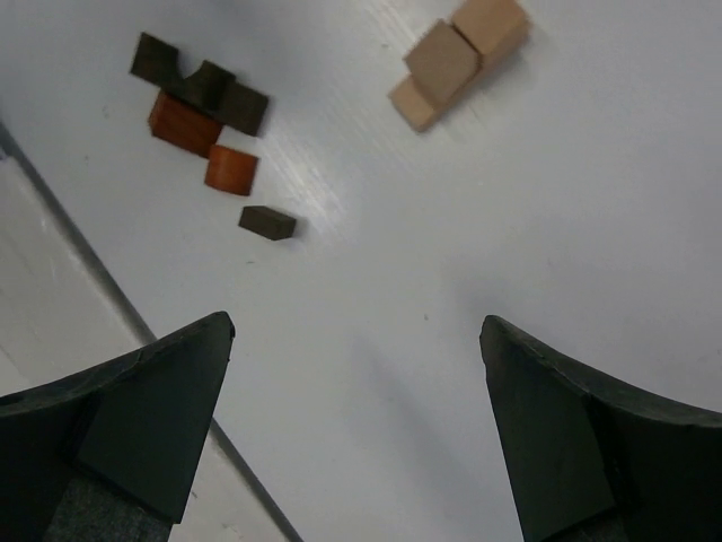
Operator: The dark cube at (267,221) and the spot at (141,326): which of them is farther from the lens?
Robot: spot at (141,326)
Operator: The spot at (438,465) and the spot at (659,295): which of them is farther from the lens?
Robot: spot at (438,465)
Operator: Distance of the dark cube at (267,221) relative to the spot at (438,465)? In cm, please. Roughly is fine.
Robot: 22
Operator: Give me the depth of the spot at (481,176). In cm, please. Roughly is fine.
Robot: 29
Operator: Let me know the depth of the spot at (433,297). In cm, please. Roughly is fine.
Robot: 31
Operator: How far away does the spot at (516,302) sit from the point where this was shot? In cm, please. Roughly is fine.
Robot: 30
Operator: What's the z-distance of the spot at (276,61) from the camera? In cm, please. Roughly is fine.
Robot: 31
